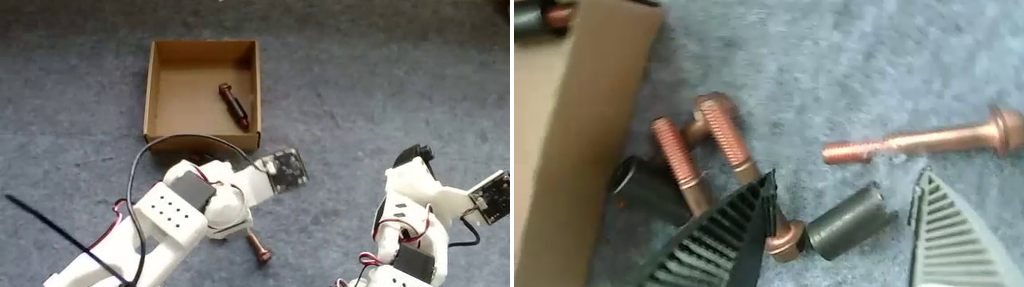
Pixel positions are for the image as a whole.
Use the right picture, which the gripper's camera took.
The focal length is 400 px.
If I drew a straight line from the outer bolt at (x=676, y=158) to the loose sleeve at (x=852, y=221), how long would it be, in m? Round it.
0.08 meters
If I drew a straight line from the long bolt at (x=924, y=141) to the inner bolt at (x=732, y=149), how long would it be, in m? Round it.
0.08 meters
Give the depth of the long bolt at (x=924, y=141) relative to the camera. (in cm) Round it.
16 centimeters
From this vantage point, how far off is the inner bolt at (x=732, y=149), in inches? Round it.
6 inches
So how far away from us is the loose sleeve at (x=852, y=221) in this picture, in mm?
158 millimeters
